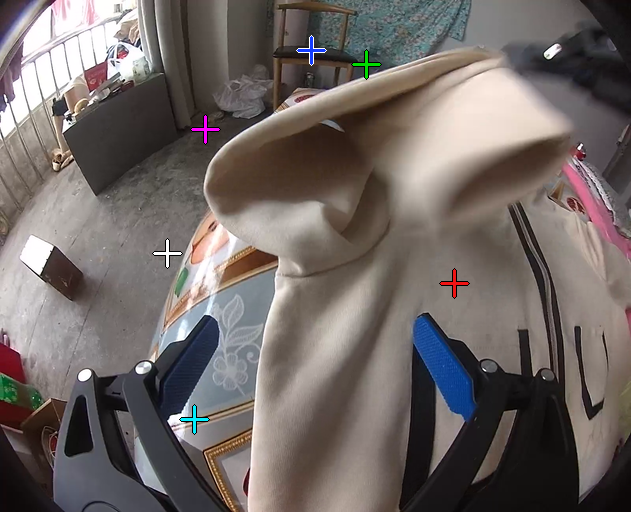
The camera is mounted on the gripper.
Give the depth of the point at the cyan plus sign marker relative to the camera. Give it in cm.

Around 10.2 centimetres.

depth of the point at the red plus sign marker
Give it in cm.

About 16.1 centimetres.

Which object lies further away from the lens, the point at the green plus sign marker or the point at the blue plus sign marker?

The point at the green plus sign marker is more distant.

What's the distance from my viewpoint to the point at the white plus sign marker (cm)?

69.0 centimetres, roughly.

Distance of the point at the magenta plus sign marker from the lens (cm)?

Roughly 112.3 centimetres.

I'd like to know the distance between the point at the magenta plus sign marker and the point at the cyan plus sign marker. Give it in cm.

Close to 139.5 centimetres.

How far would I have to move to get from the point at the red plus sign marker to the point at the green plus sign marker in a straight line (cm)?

My estimate is 166.5 centimetres.

